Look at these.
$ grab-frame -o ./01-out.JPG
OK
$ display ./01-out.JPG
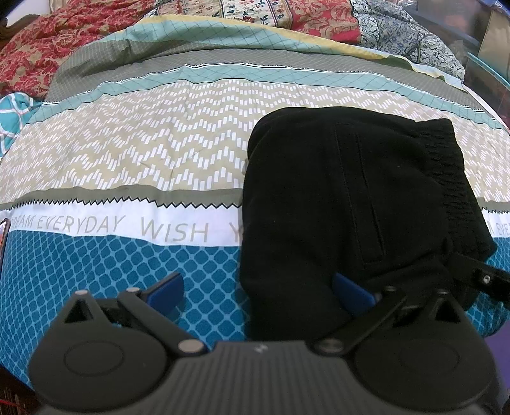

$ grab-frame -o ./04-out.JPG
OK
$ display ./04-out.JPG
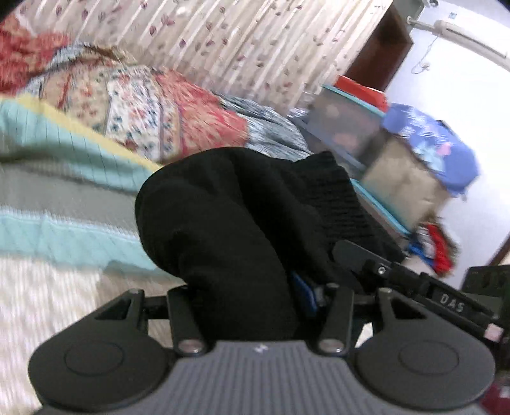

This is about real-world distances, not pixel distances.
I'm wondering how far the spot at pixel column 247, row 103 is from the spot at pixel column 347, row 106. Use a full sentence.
The distance of the spot at pixel column 347, row 106 from the spot at pixel column 247, row 103 is about 58.5cm.
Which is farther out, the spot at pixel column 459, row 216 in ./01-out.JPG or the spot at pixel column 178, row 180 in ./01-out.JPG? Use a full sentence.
In terms of distance to the camera, between the spot at pixel column 459, row 216 in ./01-out.JPG and the spot at pixel column 178, row 180 in ./01-out.JPG the larger belongs to the spot at pixel column 178, row 180 in ./01-out.JPG.
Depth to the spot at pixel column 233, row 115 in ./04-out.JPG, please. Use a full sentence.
The spot at pixel column 233, row 115 in ./04-out.JPG sits 63.9cm from the camera.
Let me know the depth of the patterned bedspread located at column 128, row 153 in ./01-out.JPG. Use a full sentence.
The distance from the camera to the patterned bedspread located at column 128, row 153 in ./01-out.JPG is 24.2cm.
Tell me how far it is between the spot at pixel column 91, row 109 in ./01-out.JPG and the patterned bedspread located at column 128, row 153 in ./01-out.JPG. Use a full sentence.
The vector from the spot at pixel column 91, row 109 in ./01-out.JPG to the patterned bedspread located at column 128, row 153 in ./01-out.JPG has a length of 23.3cm.
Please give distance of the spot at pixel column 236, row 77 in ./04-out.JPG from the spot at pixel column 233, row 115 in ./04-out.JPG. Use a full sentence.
Measured point to point, the spot at pixel column 236, row 77 in ./04-out.JPG and the spot at pixel column 233, row 115 in ./04-out.JPG are 61.5cm apart.
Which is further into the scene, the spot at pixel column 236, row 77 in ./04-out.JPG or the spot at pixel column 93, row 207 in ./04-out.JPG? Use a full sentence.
Between the spot at pixel column 236, row 77 in ./04-out.JPG and the spot at pixel column 93, row 207 in ./04-out.JPG, the greater distance from the camera belongs to the spot at pixel column 236, row 77 in ./04-out.JPG.
